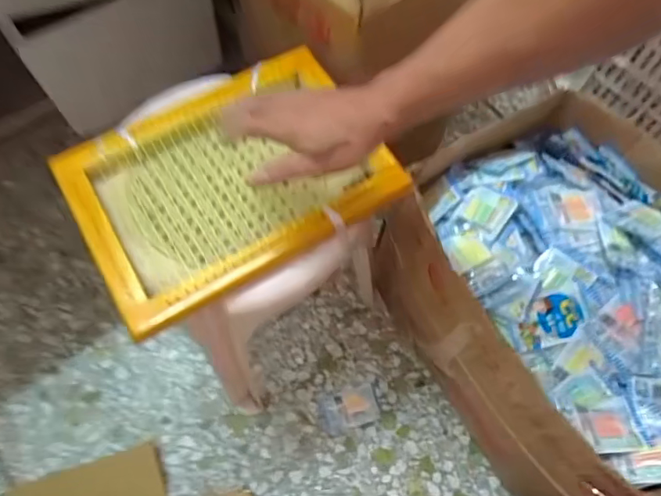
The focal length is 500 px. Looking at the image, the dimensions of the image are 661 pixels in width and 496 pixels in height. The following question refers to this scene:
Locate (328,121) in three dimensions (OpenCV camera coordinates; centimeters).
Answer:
(-0.1, -10.8, 42.8)

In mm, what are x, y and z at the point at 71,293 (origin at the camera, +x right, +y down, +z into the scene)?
(-525, 92, 1017)

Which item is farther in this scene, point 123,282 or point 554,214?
point 554,214

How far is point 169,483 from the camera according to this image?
0.881 m

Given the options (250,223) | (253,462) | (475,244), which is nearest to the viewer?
(250,223)

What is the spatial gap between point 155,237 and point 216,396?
0.462 metres

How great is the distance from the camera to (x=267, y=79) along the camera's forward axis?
649 mm

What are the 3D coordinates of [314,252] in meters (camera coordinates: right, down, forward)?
(-0.018, 0.005, 0.560)

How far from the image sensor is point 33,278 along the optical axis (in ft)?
3.336

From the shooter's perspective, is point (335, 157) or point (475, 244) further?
point (475, 244)

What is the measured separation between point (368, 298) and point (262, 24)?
0.547m

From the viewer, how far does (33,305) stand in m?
0.998

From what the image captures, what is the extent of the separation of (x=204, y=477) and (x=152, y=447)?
109mm

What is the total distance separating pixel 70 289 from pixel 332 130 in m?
0.817

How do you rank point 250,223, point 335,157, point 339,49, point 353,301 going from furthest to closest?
point 353,301 > point 339,49 > point 250,223 > point 335,157

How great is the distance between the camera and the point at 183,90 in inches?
26.50

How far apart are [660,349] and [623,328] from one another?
4.5 centimetres

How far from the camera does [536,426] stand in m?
0.589

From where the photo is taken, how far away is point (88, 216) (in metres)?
0.559

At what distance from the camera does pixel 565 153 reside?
788 millimetres

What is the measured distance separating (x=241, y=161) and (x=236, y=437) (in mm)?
541

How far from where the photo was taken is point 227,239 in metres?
0.577

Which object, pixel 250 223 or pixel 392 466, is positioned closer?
pixel 250 223
